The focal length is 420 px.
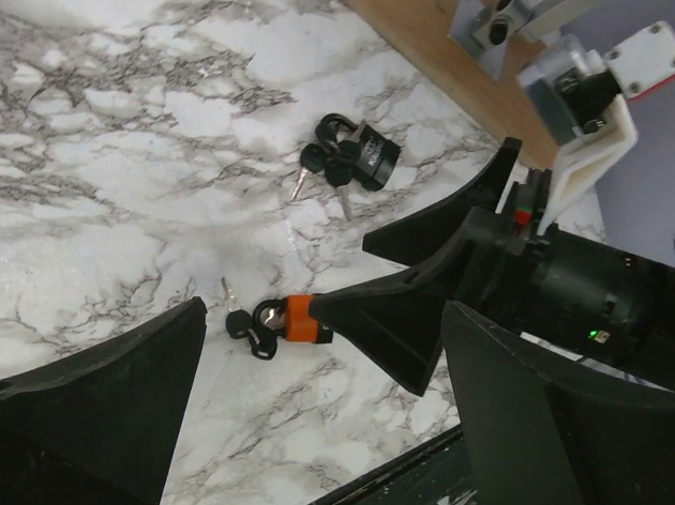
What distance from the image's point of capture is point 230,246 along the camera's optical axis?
36.7cm

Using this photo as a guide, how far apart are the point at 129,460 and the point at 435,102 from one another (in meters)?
0.526

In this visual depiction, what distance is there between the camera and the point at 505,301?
190 millimetres

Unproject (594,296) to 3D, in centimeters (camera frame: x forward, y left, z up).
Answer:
(18.7, -11.6, -2.0)

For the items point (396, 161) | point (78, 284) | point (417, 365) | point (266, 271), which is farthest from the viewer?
point (396, 161)

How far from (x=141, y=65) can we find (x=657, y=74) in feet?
1.166

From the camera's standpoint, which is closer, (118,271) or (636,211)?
(118,271)

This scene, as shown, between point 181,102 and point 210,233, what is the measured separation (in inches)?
4.61

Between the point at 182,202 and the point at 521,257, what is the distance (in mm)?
275

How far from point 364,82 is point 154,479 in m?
0.451

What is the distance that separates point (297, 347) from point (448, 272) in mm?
234

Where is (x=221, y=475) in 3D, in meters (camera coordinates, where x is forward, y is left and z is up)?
(0.335, 0.094, -0.181)

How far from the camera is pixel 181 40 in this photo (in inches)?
14.62

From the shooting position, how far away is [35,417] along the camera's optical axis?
0.067 meters

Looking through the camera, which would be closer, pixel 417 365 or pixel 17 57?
pixel 417 365

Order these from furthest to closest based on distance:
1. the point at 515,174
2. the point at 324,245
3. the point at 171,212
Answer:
the point at 515,174, the point at 324,245, the point at 171,212

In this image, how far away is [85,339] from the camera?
301 millimetres

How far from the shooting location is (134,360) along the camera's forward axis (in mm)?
98

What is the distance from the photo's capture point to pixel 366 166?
0.428m

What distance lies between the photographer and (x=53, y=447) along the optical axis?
7.1 cm

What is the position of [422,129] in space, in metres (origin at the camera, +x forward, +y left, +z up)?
(0.513, -0.104, 0.150)

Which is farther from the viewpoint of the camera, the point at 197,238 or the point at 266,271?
the point at 266,271

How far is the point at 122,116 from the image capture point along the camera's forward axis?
1.105 ft
